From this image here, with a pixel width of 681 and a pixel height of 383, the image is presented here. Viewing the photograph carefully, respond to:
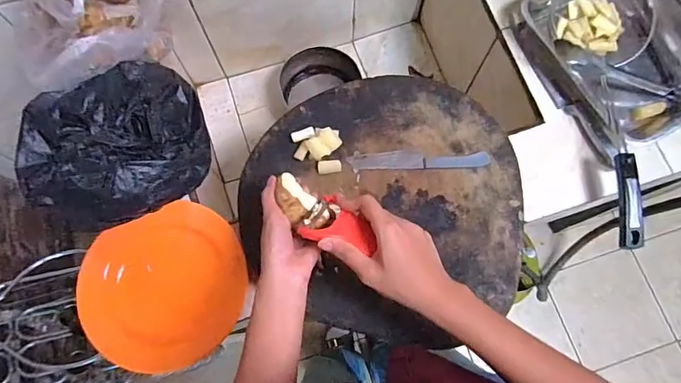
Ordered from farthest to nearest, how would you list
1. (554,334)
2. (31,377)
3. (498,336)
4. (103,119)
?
(554,334) > (31,377) > (103,119) > (498,336)

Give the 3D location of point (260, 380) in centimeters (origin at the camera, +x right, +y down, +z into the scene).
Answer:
(-7.0, 16.6, 39.3)

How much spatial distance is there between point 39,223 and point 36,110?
2.718 feet

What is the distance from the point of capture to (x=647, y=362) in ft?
4.088

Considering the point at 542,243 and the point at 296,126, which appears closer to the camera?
the point at 296,126

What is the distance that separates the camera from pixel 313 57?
35.98 inches

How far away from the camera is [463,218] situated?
1.878ft

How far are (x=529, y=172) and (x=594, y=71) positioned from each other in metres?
0.167

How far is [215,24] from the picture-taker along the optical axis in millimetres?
848

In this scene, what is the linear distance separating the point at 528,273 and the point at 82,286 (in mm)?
956

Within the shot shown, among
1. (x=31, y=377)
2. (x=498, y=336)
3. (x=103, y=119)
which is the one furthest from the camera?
(x=31, y=377)

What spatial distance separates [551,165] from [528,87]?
12.4 cm

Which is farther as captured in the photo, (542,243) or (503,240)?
(542,243)

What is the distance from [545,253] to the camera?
54.97 inches

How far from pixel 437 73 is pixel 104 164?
2.351 feet

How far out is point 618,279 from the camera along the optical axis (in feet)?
4.369

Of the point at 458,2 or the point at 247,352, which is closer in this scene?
the point at 247,352

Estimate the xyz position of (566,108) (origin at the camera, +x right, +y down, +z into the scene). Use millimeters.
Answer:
(337, -124, 666)

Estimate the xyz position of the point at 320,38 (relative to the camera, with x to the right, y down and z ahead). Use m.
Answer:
(-0.043, -0.337, 0.982)

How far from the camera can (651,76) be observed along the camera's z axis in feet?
2.263

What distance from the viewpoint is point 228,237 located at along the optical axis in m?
0.605

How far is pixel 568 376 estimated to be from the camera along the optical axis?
38.3cm

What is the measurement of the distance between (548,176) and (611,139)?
9.4 centimetres
